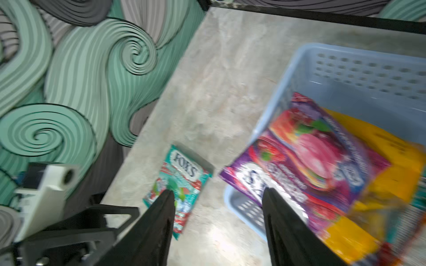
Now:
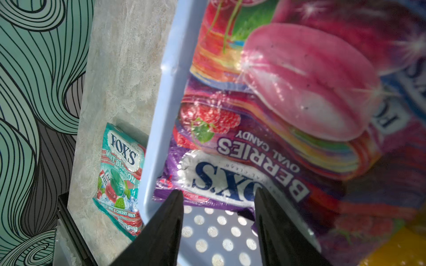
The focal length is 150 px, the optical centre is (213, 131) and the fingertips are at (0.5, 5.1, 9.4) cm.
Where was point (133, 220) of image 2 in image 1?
[180, 219]
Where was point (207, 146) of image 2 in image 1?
[263, 163]
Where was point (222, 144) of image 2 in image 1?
[270, 165]
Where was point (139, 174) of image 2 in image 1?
[196, 184]
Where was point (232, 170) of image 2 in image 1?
[265, 182]
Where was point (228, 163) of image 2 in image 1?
[266, 177]
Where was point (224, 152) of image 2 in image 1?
[269, 170]
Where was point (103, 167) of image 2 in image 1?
[161, 175]
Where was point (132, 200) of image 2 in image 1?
[186, 203]
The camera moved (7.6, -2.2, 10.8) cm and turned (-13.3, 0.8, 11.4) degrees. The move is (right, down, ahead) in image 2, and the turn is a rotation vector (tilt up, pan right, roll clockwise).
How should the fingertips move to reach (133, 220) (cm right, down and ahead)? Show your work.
Same point in image 1: (180, 219)
Lens distortion: small
Without the rotation = (180, 219) rotated by (13.3, -0.8, -11.4) degrees = (194, 182)
Disparity in x = 194 - 133 = 61 px
Pixels from centre = 194 - 213 = -19 px
Depth = (focal length × move right - pixels from centre × move ahead) / disparity = (150 × 7.6 - (-19) × 10.8) / 61 = (1140 - (-205.2)) / 61 = 1345.2 / 61 = 22.1 cm
Right of the camera ≈ -11.9 cm
Down from the camera ≈ 12.3 cm
From the fingertips = (right, down, depth) - fingertips = (-11.9, 12.3, 22.1) - (0.5, 5.1, 9.4) = (-12.4, 7.2, 12.7) cm
Between the fingers? no
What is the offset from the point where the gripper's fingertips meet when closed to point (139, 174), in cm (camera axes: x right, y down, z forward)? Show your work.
Same point in image 1: (196, 184)
Lens distortion: small
Without the rotation = (196, 184) rotated by (13.3, -0.8, -11.4) degrees = (202, 150)
Disparity in x = 202 - 139 = 63 px
Pixels from centre = 202 - 213 = -11 px
Depth = (focal length × move right - pixels from centre × move ahead) / disparity = (150 × 7.6 - (-11) × 10.8) / 63 = (1140 - (-118.8)) / 63 = 1258.8 / 63 = 20.0 cm
Right of the camera ≈ -9.9 cm
Down from the camera ≈ 5.4 cm
From the fingertips = (right, down, depth) - fingertips = (-9.9, 5.4, 20.0) - (0.5, 5.1, 9.4) = (-10.4, 0.3, 10.6) cm
Between the fingers? no
